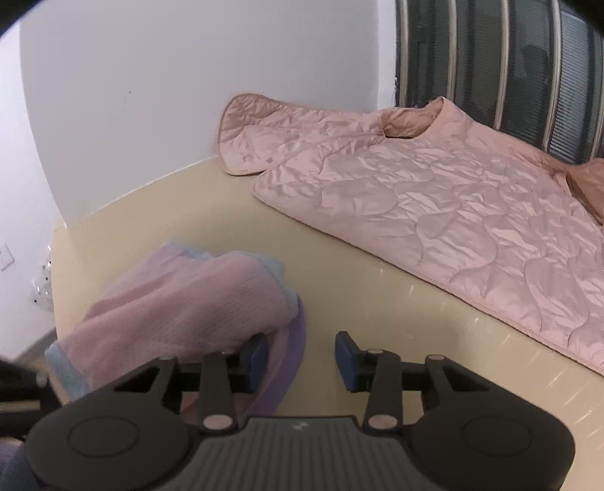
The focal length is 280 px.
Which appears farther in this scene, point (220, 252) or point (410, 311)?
point (220, 252)

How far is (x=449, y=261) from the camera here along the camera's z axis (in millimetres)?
221

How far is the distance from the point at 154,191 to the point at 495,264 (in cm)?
46.6

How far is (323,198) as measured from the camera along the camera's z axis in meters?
0.306

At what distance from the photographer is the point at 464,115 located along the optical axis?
492 mm

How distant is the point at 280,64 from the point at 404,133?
307mm

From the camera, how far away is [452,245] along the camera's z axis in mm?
239

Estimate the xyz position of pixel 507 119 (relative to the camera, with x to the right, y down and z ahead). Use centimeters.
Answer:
(49.6, -37.1, 46.9)

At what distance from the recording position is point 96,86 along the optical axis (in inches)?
10.37

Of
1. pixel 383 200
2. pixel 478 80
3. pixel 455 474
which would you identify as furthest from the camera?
pixel 478 80

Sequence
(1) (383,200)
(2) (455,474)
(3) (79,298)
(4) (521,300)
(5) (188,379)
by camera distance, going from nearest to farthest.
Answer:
(2) (455,474)
(5) (188,379)
(4) (521,300)
(3) (79,298)
(1) (383,200)

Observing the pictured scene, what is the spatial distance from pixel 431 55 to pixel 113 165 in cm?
78.5

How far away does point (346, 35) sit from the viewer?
535 millimetres

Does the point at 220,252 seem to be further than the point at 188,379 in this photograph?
Yes

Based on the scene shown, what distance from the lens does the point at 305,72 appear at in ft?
1.727

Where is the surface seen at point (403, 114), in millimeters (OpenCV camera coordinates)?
(211, -333, 498)

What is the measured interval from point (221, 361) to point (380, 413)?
0.171 feet

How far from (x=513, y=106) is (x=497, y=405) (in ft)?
2.425

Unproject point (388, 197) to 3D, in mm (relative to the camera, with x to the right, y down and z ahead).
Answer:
(98, -86, 304)

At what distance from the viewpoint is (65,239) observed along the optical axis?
12.47 inches

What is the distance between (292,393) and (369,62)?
872mm

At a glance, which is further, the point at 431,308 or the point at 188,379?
the point at 431,308

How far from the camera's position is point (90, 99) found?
268mm
